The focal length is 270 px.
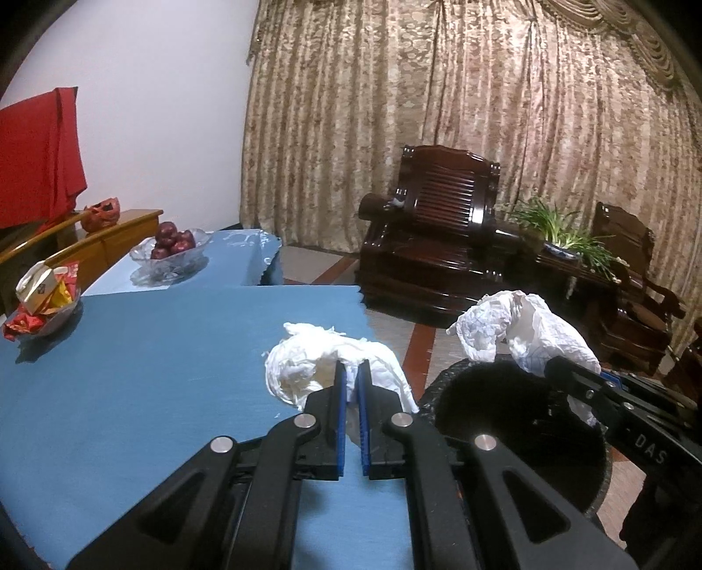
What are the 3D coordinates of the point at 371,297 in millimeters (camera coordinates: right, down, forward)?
(117, -4, 1509)

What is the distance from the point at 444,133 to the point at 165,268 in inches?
75.05

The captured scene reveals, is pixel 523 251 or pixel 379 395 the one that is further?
pixel 523 251

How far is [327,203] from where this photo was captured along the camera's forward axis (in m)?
2.207

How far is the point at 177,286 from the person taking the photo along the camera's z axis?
597 mm

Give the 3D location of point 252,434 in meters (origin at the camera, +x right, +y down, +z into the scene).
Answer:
(-0.125, 0.174, 0.294)

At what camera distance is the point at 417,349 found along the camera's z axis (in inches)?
49.23

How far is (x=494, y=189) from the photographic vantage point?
151.0cm

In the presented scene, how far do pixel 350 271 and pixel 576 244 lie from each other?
160.6 cm

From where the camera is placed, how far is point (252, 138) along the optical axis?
212.7 centimetres

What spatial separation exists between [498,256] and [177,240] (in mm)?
1376

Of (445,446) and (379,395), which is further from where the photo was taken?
(379,395)

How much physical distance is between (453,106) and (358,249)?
4.751ft

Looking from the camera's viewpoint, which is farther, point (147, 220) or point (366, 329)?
point (147, 220)

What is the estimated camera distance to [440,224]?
66.87 inches

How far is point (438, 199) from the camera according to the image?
5.546 ft

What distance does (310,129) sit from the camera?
1.939 m

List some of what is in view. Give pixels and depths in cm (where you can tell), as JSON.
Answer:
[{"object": "wooden sideboard", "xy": [109, 237]}, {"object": "crumpled white tissue wad", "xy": [302, 364], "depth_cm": 12.7}, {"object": "blue table", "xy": [131, 373], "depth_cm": 33.3}, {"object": "black trash bin", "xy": [504, 417], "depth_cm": 41.8}]
